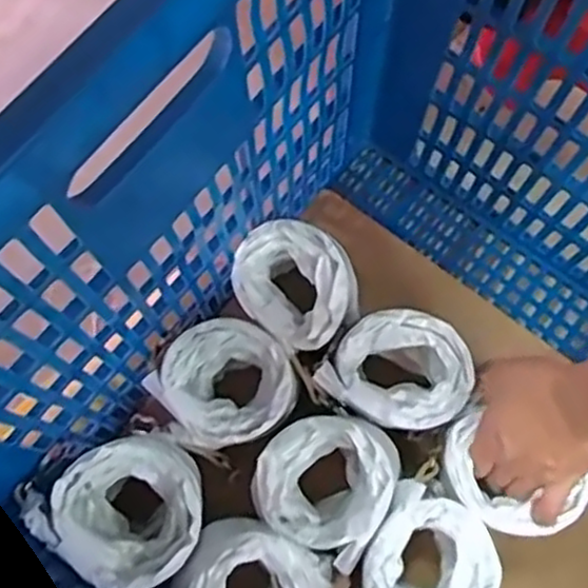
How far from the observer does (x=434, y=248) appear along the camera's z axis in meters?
0.686

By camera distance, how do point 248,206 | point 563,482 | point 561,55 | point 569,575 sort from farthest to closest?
point 569,575
point 248,206
point 563,482
point 561,55

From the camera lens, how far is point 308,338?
0.557m

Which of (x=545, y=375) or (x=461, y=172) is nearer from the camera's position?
(x=545, y=375)

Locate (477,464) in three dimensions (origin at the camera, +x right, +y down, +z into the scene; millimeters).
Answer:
(136, 126, 537)

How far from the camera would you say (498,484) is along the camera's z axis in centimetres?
53.3

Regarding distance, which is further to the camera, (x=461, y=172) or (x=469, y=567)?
(x=461, y=172)

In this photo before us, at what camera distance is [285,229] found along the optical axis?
0.563m

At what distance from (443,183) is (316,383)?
0.248m

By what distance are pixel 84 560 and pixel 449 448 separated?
0.260 m

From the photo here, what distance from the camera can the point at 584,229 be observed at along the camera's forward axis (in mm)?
588

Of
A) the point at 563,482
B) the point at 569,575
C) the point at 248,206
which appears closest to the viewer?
the point at 563,482

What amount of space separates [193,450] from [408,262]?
256 mm

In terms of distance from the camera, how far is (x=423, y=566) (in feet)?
1.953

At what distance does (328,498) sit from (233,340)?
0.156 metres

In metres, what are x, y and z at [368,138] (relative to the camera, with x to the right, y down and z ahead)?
(0.072, -0.150, 0.695)

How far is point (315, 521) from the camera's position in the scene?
1.753ft

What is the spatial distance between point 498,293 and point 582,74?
25.8cm

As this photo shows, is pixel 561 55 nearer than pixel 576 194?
Yes

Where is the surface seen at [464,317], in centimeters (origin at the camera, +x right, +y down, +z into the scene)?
(15.6, 2.2, 66.1)

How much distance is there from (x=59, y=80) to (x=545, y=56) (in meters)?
0.318

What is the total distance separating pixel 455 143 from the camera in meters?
0.609

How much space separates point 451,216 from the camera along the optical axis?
69.2cm
